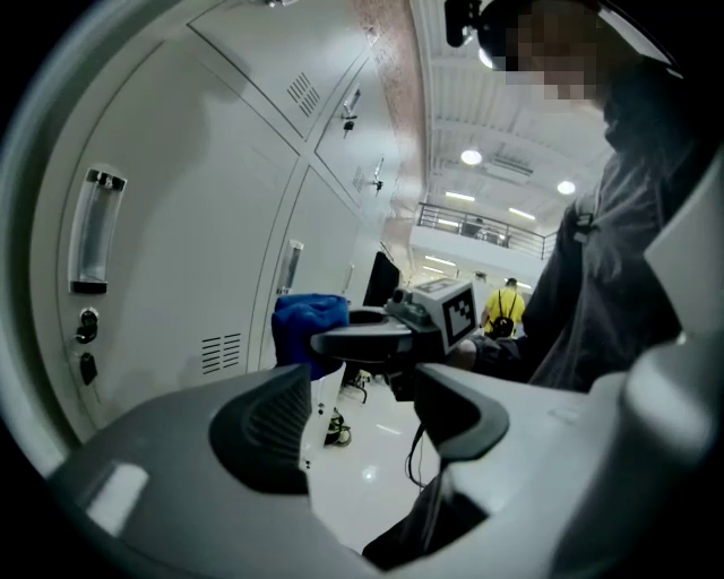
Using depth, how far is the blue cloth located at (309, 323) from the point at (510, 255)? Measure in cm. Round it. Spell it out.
Five hundred fifteen centimetres.

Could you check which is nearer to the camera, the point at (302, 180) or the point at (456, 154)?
The point at (302, 180).

